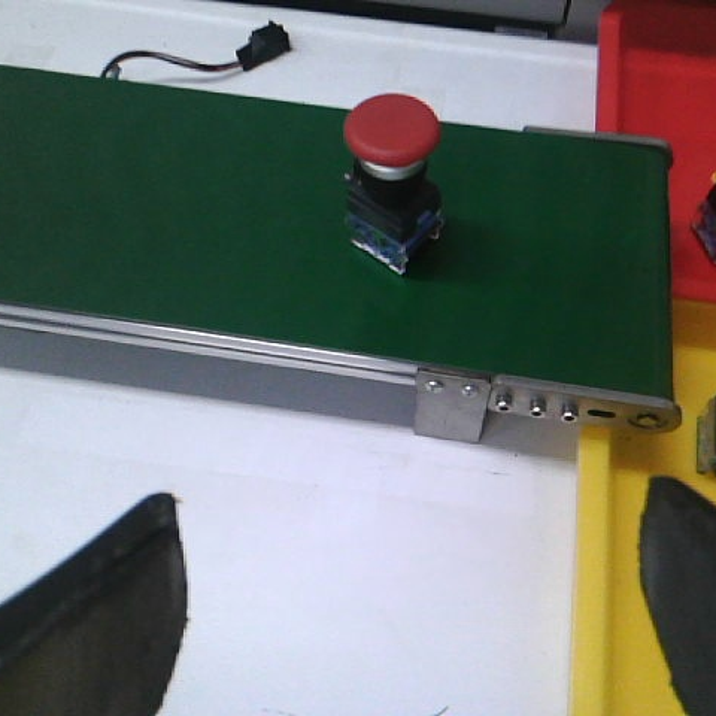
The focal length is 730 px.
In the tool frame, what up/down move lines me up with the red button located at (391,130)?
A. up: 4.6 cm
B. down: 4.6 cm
A
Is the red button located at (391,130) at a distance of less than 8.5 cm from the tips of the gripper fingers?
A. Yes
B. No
B
